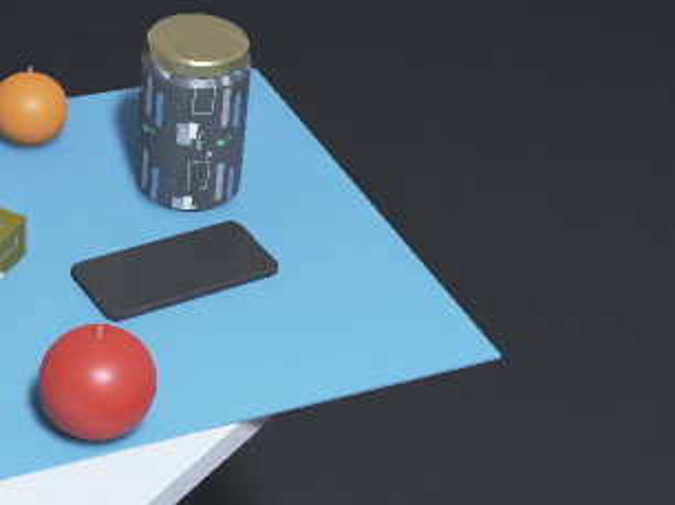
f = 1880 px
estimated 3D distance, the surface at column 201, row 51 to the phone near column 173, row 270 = 17 cm
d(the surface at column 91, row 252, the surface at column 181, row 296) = 9 cm
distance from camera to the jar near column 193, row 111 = 142 cm
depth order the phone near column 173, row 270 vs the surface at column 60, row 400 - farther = The phone near column 173, row 270
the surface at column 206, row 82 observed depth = 141 cm
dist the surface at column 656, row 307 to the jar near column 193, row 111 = 164 cm
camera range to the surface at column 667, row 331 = 288 cm
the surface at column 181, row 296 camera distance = 138 cm
